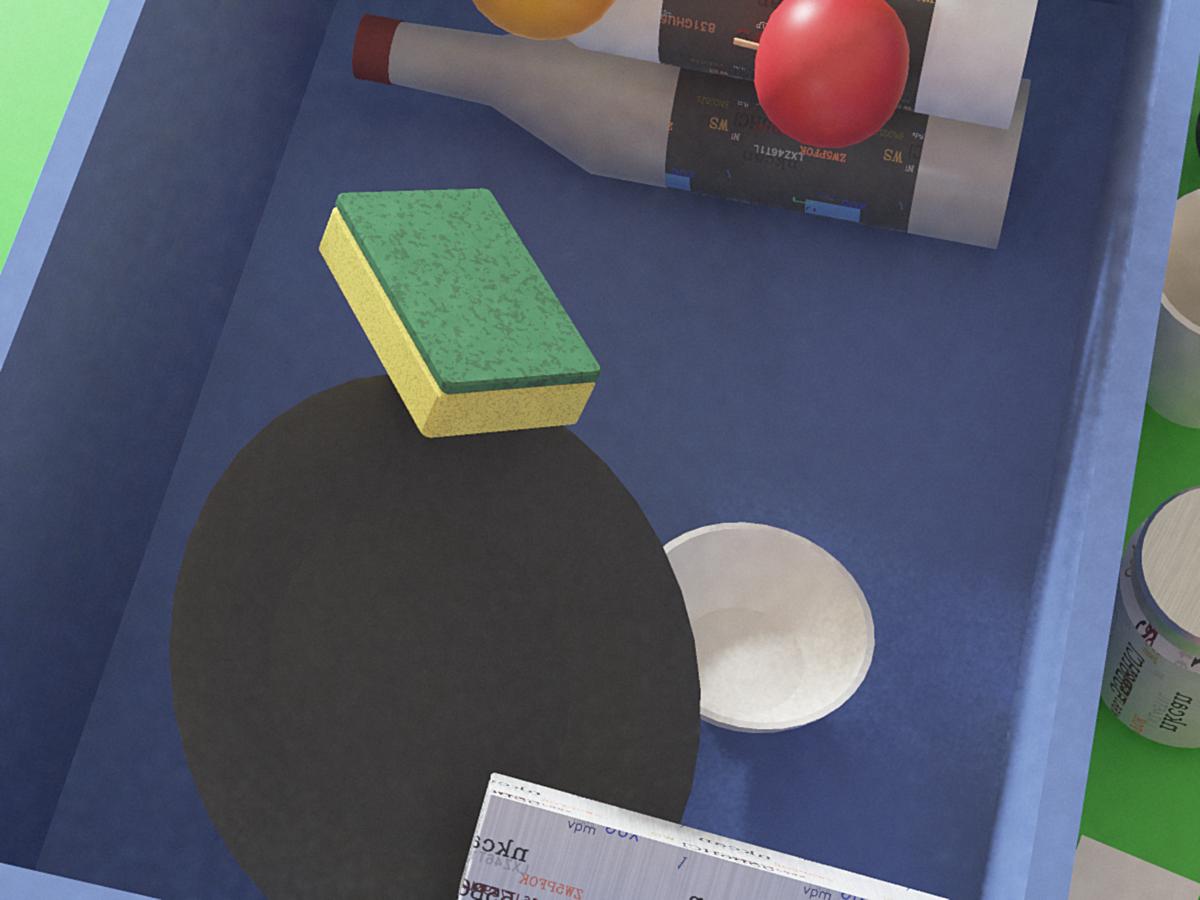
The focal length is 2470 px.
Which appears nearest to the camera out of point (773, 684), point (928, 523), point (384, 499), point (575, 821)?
point (575, 821)

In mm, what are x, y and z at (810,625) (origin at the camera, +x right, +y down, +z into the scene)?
(86, 72, 1007)

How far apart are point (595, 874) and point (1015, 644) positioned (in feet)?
0.853

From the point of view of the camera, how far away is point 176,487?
1.075m

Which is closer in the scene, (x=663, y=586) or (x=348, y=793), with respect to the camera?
(x=348, y=793)

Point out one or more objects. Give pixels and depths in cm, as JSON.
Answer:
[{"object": "plate", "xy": [420, 645], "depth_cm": 90.8}, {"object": "bowl", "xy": [770, 625], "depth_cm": 101.0}]

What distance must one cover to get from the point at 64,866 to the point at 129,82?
0.318m

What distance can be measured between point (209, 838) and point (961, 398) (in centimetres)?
37.5

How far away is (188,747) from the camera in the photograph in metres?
0.822

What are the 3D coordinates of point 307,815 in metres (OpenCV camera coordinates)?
(-0.102, 0.128, 0.861)

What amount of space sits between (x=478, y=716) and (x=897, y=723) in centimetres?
19.8

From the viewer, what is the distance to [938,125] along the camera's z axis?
1.062 meters

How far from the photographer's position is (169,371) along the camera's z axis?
104.5 cm

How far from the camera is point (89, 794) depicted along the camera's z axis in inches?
39.88

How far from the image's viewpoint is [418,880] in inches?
34.63

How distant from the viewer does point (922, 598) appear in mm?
1043

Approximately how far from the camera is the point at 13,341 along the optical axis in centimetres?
86.1

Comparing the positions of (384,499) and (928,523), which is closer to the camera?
(384,499)
